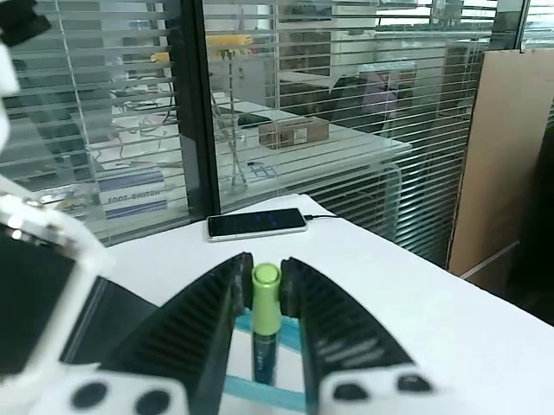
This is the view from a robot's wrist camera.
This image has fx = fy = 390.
Please report the distance between the lens and the spot at column 239, row 264. Measure in cm. Round it. Don't use digits.
twelve centimetres
From where the camera stands, is the spot at column 339, row 184 or the spot at column 74, row 102 closer?
the spot at column 74, row 102
Estimate the distance between the camera and the spot at column 209, row 203. Measure in cm. Round it. Don't use digits.
seventy-three centimetres
I'm checking: the spot at column 382, row 312 further than 30 centimetres from the camera? Return a boolean.
true
Estimate the distance that separates the spot at column 74, row 102 and the spot at column 382, row 312. Measure in cm. Round it. Don't use digits.
fifty-three centimetres
The spot at column 348, row 251 is how far from the spot at column 209, row 203? Measure in cm. Round it. Don't use digits.
twenty-eight centimetres
Tell me how far into the scene the spot at column 305, row 16 sits, measured from the camera. Measure in cm. Round it. Don't use digits.
seventy-four centimetres
